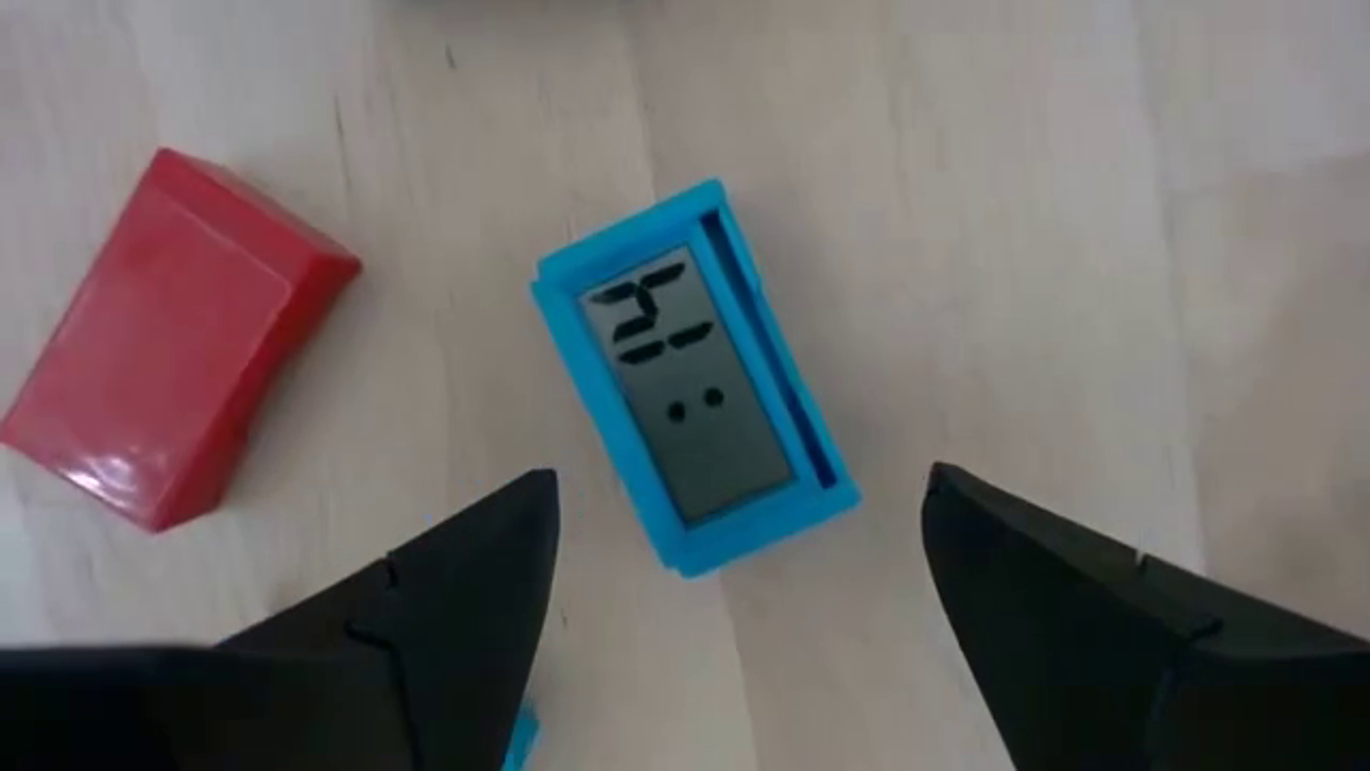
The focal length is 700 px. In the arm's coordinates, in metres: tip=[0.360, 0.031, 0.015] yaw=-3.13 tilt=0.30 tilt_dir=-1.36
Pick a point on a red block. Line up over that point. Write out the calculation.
Red block: at (217, 279)
Where the gripper would land: (746, 479)
Offset right in the picture ≈ -0.092 m
Offset up in the picture ≈ 0.035 m
Picture right, in the arm's axes = (cos(yaw), sin(yaw)) = (cos(-3.13), sin(-3.13)) = (-1.000, -0.012)
Picture up, in the arm's axes = (-sin(yaw), cos(yaw)) = (0.012, -1.000)
Move = offset right * picture right + offset up * picture up = -0.092 * (-1.000, -0.012) + 0.035 * (0.012, -1.000) = (0.092, -0.034) m
Target = tip + move = (0.360, 0.031) + (0.092, -0.034) = (0.452, -0.003) m
Length of the move = sqrt(0.092^2 + (-0.034)^2) = 0.098 m
Lined up already (within 0.02 m)? 0.098 >= 0.02, so no
